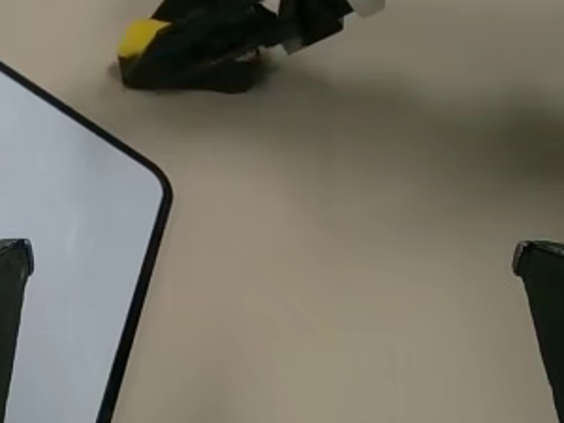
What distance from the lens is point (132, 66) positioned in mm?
346

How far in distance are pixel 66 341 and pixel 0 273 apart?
0.138 m

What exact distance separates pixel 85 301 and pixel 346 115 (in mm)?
160

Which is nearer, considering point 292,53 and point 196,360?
point 196,360

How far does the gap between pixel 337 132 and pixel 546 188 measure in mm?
89

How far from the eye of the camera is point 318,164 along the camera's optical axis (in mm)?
317

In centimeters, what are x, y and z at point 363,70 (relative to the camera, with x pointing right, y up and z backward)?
(3.9, 6.9, -37.0)

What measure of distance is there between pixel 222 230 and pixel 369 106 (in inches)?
4.17

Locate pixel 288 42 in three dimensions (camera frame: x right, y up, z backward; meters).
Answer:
(0.002, 0.075, -0.331)

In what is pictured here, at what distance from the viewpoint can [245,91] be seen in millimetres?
351

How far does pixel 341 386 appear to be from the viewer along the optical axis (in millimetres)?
238

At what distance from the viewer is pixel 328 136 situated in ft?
1.086

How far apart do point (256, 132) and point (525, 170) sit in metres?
0.115

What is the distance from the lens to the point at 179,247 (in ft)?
0.903

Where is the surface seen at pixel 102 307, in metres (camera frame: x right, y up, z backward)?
(-0.059, -0.031, -0.238)

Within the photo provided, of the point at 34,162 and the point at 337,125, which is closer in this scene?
the point at 34,162

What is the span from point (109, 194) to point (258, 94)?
108 millimetres

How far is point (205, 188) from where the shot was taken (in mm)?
301

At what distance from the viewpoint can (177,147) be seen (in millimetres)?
318

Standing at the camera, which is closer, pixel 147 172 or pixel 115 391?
pixel 115 391

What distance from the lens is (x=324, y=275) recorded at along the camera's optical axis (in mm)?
272
